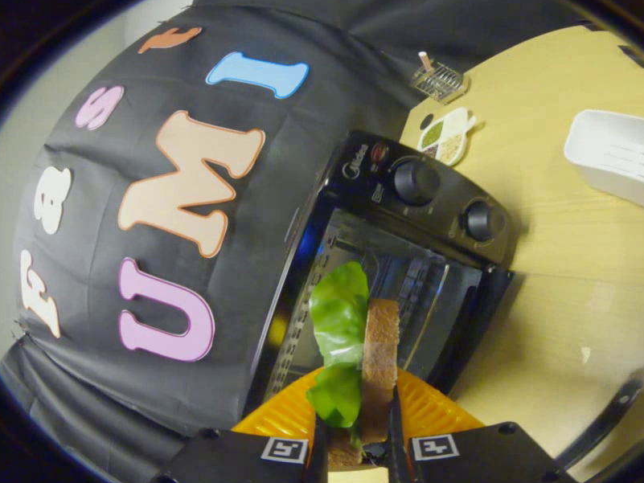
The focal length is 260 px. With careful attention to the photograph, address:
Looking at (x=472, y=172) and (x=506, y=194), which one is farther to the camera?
(x=472, y=172)

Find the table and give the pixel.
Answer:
(602, 302)

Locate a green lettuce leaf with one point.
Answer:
[338, 310]

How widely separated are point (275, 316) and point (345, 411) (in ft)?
0.292

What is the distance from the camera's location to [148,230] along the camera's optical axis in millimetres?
586

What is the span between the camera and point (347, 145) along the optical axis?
156 mm

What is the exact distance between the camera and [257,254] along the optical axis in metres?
0.639

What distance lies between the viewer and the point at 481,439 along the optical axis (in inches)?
1.73

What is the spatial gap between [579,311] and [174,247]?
74.5 cm

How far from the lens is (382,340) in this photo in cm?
10.7

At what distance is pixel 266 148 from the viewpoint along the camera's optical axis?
0.628 meters

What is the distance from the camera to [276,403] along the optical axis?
88 millimetres

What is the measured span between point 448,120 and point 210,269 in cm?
65.5

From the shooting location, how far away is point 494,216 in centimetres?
15.9

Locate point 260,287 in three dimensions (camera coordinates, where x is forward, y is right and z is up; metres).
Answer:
(0.644, -0.156, -0.129)

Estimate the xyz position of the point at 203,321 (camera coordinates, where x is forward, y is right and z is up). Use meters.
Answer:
(0.627, -0.324, -0.235)

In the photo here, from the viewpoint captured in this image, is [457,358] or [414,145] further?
[414,145]

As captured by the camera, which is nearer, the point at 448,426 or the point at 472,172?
the point at 448,426

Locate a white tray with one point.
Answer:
(641,173)

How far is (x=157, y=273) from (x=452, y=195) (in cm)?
69.6

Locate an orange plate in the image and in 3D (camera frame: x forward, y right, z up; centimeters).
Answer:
(428,411), at (7.3, 3.8, -7.3)
